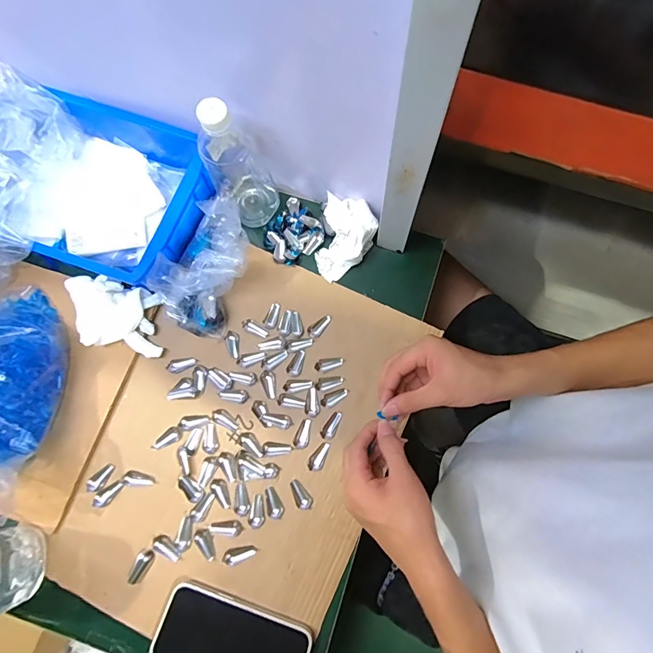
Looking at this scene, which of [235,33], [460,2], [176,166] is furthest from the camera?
[176,166]

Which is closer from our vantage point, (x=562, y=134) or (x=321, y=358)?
(x=562, y=134)

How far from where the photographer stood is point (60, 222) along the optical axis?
0.588 m

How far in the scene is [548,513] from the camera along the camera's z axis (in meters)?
0.317

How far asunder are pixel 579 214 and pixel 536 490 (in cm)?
78.7

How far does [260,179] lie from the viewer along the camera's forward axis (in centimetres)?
57.9

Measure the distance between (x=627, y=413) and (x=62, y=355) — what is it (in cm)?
60.7

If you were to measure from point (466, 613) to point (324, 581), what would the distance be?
189mm

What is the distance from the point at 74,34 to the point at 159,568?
23.34 inches

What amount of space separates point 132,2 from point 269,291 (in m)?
0.319

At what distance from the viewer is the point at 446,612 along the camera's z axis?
1.103 feet

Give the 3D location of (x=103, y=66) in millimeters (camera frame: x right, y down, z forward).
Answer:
(-254, -300, 487)

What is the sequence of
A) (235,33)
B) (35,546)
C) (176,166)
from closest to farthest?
(235,33), (35,546), (176,166)

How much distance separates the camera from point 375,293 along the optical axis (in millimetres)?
549

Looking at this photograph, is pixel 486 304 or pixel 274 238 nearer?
pixel 274 238

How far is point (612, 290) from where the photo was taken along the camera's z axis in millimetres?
866

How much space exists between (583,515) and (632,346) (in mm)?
195

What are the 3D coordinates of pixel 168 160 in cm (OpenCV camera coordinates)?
(-22.7, -24.1, 60.7)

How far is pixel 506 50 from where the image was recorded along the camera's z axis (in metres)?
0.532

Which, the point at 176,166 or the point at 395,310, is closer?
the point at 395,310

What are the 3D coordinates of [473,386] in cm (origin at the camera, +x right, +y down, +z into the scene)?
(14.2, 5.8, 37.9)

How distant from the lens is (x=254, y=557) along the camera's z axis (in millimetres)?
475

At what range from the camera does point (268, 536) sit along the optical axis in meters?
0.482
